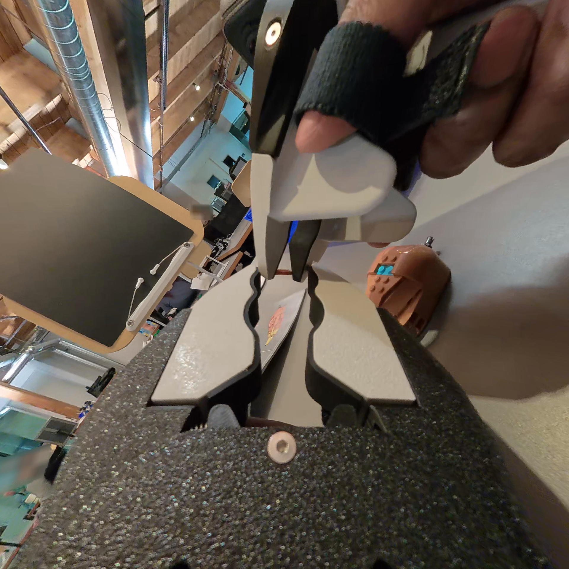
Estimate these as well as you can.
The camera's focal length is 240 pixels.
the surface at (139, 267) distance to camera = 49.4 cm
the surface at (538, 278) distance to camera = 12.4 cm
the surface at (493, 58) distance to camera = 7.1 cm
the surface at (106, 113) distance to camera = 323.4 cm
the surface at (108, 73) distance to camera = 284.2 cm
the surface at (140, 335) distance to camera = 473.3 cm
